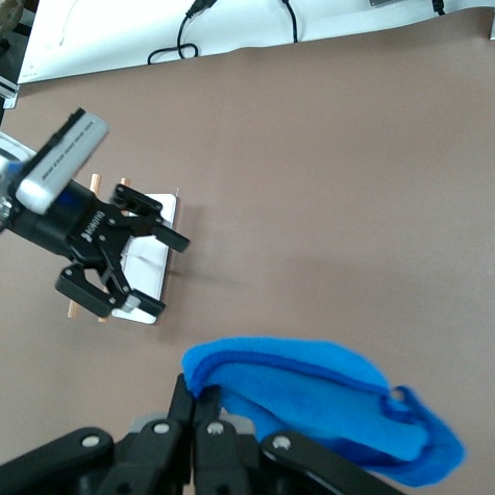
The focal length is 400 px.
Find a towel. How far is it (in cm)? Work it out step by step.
Position in the image: (329, 402)
Edge pixels: (183, 357), (459, 441)
Size in the image = sqrt((459 - 183)^2 + (441 - 357)^2) = 288 px
Real size ≈ 11.5 cm
Distance from the camera = focal length * real size / size in the image = 400 * 11.5 / 288 = 16.0 cm
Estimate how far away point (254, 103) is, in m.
0.712
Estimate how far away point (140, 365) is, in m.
0.737
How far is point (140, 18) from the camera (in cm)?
91.9
